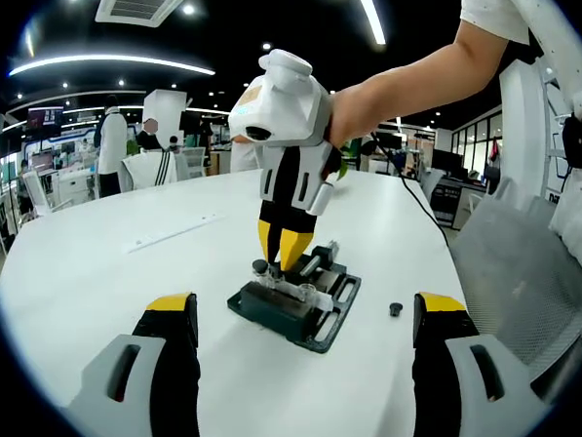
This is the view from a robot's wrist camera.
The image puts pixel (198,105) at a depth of four hundred fifty-three centimetres.
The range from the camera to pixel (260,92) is fourteen centimetres.
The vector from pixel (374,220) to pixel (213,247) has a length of forty-seven centimetres.
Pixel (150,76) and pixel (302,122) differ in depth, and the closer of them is pixel (302,122).
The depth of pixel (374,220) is sixty-one centimetres.
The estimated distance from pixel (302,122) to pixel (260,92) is four centimetres.
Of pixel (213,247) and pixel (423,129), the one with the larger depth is pixel (423,129).
